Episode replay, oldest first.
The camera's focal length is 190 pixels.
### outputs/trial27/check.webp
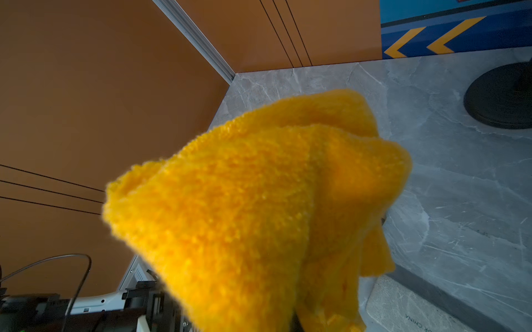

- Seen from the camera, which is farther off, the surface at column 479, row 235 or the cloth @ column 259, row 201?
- the surface at column 479, row 235
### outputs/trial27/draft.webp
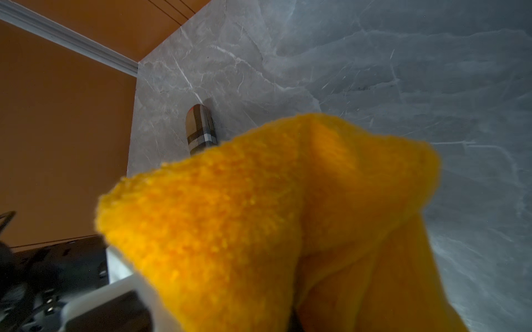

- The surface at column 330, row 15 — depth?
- 290 mm
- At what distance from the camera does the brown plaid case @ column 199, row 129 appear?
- 401 mm
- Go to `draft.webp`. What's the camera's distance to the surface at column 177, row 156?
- 508 mm
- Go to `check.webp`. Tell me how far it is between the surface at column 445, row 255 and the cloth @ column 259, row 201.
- 393 mm
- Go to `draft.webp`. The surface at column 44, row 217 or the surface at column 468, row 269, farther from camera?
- the surface at column 44, row 217
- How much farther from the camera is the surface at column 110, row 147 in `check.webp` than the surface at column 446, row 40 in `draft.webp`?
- 414 mm
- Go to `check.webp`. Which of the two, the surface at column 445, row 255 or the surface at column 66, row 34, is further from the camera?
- the surface at column 66, row 34
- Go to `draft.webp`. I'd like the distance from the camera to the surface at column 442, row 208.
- 195 mm
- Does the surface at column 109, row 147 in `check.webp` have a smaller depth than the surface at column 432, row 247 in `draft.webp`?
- no
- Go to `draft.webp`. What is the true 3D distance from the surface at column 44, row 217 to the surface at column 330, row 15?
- 912 mm
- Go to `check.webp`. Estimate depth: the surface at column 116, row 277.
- 726 mm
